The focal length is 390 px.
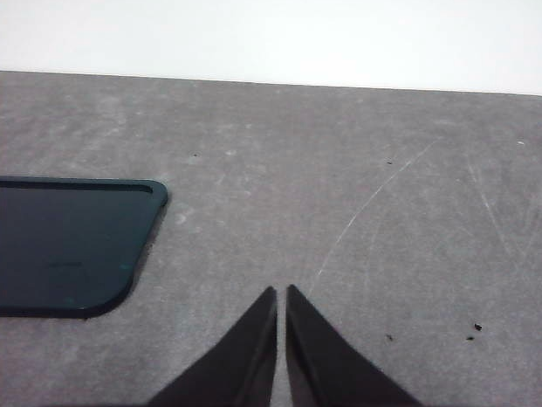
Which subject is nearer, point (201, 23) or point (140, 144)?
point (140, 144)

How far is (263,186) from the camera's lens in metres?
0.404

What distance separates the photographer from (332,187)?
0.408 meters

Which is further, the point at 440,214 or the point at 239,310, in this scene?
the point at 440,214

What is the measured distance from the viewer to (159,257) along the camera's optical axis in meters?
0.307

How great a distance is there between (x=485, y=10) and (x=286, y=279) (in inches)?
23.28

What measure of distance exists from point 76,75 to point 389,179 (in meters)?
0.561

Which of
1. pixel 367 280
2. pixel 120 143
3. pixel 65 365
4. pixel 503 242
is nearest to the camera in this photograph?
pixel 65 365

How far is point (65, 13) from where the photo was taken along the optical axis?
0.646 meters

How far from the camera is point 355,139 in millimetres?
513

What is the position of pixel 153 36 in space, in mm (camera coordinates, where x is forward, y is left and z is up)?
(664, 196, 279)

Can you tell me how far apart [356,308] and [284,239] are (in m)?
0.088

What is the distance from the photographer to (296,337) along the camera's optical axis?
0.094 metres

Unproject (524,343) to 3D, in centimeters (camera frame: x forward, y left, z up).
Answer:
(25.2, -16.4, -9.1)

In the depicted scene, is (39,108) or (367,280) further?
(39,108)

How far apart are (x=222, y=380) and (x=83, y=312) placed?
0.709 feet

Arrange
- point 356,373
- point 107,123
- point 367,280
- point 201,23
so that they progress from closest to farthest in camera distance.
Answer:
1. point 356,373
2. point 367,280
3. point 107,123
4. point 201,23

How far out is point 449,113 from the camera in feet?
2.003

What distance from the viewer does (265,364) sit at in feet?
0.316

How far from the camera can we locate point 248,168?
43.6 centimetres

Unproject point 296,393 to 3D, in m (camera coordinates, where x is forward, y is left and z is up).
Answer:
(0.108, -0.007, -0.052)

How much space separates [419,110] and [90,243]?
1.685 ft

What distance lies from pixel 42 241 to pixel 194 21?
47.1cm
